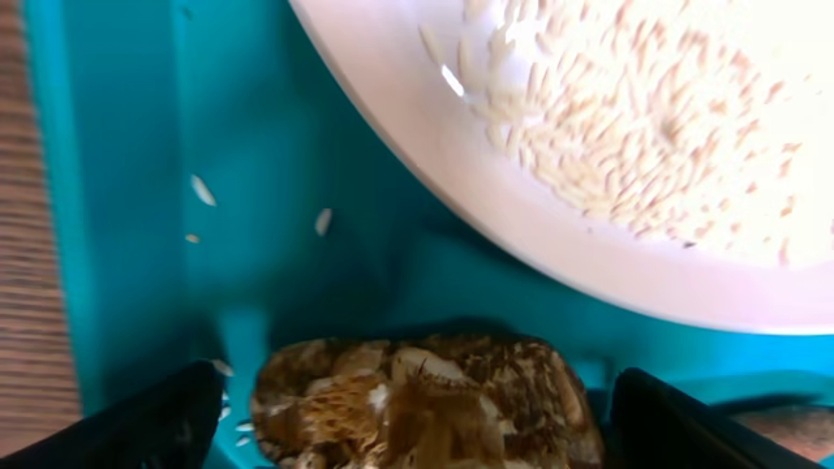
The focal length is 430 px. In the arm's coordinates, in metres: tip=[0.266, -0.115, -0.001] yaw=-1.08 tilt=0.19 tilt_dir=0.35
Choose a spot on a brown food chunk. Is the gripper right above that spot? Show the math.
Brown food chunk: at (416, 400)
Going straight down, the gripper lands at: (413, 385)
Gap right in the image ≈ 0.000 m
Gap up in the image ≈ 0.006 m, ignoring height (the point only appears below the landing spot because of the viewpoint)
Image right, in the arm's axes = (cos(yaw), sin(yaw)) = (cos(-1.08), sin(-1.08)) = (0.471, -0.882)
Image up, in the arm's axes = (-sin(yaw), cos(yaw)) = (0.882, 0.471)
Move = gap right × image right + gap up × image up = 0.000 × (0.471, -0.882) + 0.006 × (0.882, 0.471) = (0.005, 0.003) m
Target = tip + move = (0.266, -0.115) + (0.005, 0.003) = (0.271, -0.112) m
Length of the move = √(0.005² + 0.003²) = 0.006 m
Lined up (within 0.02 m)? 0.006 < 0.02, so yes
